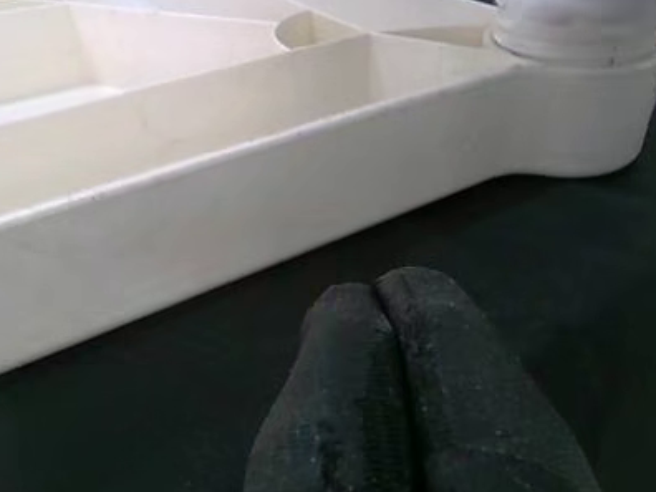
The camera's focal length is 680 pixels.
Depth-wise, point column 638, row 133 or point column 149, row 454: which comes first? point column 149, row 454
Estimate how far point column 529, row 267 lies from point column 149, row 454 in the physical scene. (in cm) 9.9
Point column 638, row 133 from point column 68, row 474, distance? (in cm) 17.7
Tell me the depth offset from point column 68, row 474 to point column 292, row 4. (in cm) 12.9
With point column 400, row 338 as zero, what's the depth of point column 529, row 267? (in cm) 9.1
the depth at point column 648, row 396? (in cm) 17.0
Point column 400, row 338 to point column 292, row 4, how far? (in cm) 20.2
